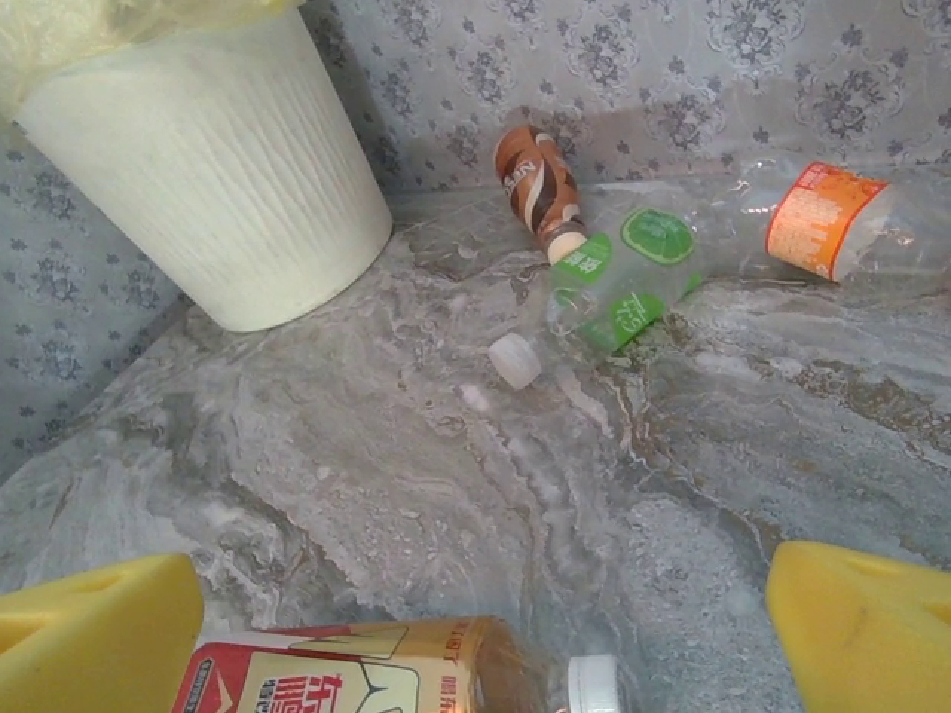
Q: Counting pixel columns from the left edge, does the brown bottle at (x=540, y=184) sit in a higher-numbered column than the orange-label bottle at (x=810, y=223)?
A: no
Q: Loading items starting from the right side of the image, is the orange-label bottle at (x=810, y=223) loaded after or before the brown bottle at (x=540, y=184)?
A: before
